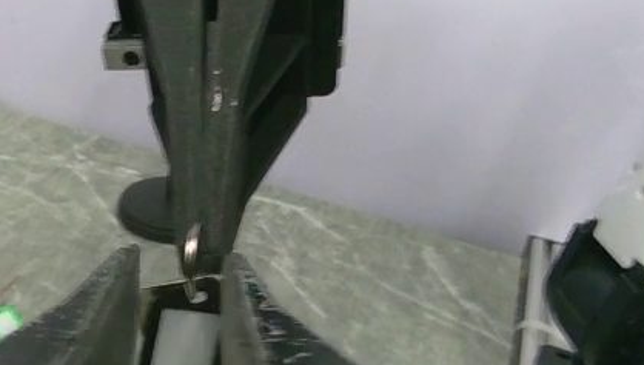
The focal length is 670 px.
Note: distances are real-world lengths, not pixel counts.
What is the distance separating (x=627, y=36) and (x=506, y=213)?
0.197m

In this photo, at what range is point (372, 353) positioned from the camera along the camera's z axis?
0.508m

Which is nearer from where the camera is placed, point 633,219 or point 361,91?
point 633,219

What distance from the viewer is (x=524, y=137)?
679mm

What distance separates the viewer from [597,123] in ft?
2.155

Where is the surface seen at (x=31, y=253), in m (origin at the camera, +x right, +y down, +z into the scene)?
(-0.248, 0.061, 0.536)

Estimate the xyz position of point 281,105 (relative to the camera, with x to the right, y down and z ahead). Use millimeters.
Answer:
(-13, -23, 202)

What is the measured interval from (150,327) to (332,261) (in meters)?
0.475

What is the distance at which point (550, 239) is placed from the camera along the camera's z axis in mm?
713

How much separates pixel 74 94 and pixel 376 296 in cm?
47.6

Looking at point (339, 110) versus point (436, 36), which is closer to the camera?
point (436, 36)

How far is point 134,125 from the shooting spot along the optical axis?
31.65 inches

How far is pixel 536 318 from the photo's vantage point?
57.9cm

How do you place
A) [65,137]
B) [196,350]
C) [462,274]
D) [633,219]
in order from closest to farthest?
[196,350] < [633,219] < [462,274] < [65,137]

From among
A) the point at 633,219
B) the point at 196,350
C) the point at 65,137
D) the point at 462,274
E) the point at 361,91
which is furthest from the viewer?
the point at 65,137

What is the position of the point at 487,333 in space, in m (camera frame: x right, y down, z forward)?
(0.128, 0.120, 0.557)

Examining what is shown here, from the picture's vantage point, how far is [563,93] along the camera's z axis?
2.147ft

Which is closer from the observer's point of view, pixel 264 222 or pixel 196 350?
pixel 196 350

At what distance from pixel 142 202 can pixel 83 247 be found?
7.9 cm

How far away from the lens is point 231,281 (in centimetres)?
12.3

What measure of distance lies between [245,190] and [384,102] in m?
0.540

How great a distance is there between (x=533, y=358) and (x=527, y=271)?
0.136 meters

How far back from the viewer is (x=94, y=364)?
0.092 meters
